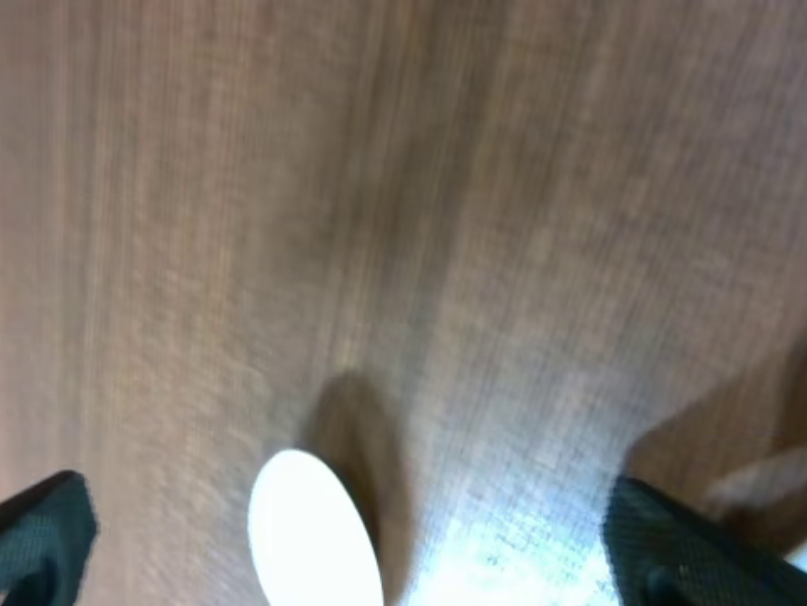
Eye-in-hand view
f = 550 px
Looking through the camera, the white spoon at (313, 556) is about 13.5 cm away.
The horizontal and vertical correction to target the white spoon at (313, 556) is 0.9 cm left and 4.3 cm down.
